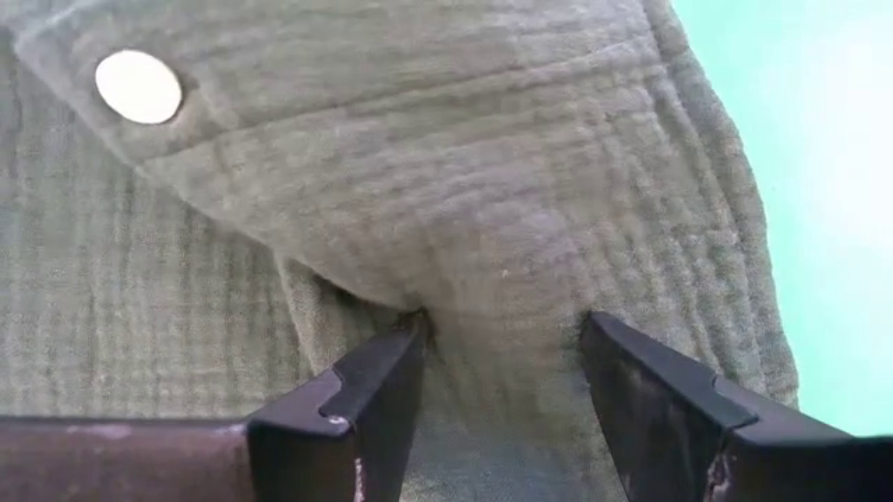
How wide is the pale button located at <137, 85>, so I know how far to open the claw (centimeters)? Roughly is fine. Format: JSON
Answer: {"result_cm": 2}
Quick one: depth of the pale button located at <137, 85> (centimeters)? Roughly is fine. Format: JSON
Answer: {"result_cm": 10}
